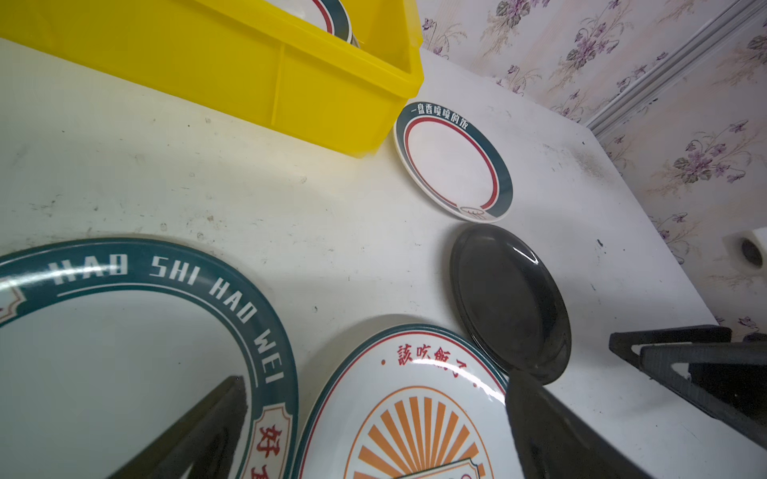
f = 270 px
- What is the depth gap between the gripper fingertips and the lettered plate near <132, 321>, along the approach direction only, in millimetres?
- 51 mm
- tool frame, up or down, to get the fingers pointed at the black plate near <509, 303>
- Down
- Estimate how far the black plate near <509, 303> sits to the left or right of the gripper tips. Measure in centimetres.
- Right: 13.9 cm
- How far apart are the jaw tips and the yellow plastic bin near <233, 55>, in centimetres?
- 22.7 cm
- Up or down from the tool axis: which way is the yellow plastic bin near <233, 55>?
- Up
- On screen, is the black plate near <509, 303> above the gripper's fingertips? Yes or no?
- Yes
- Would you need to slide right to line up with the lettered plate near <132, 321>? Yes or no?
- No
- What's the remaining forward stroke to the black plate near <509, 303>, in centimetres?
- 15.7 cm
